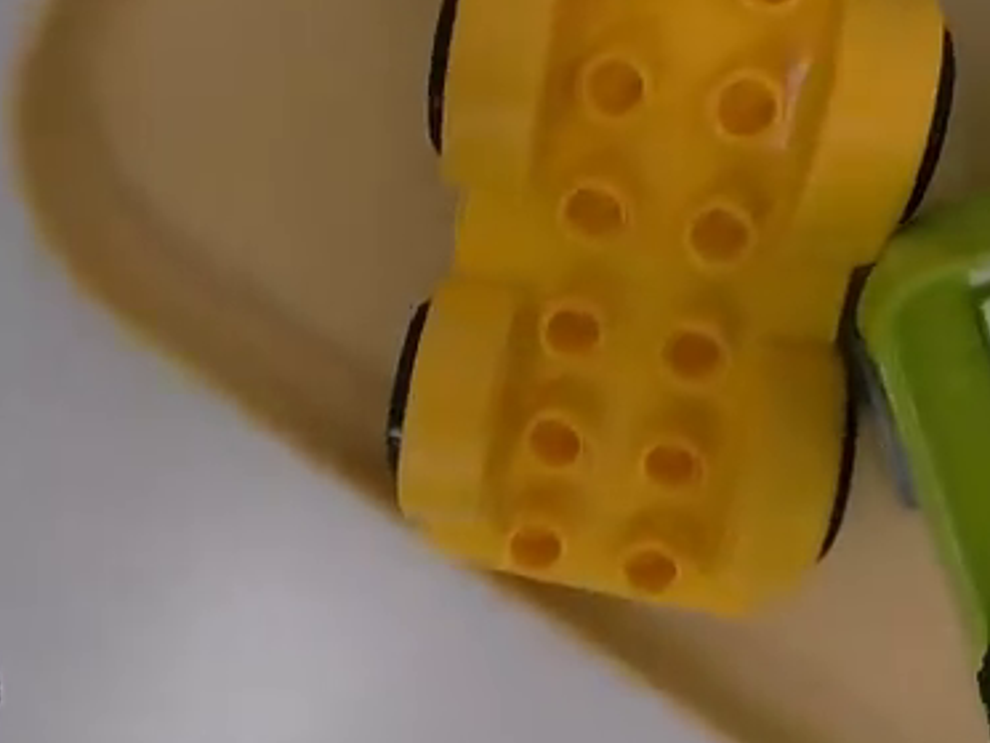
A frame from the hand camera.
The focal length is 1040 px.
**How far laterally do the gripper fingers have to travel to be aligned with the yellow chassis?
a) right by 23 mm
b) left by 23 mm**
a) right by 23 mm

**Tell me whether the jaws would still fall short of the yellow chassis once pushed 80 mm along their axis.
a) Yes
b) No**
b) No

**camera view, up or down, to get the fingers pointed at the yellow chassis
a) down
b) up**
b) up

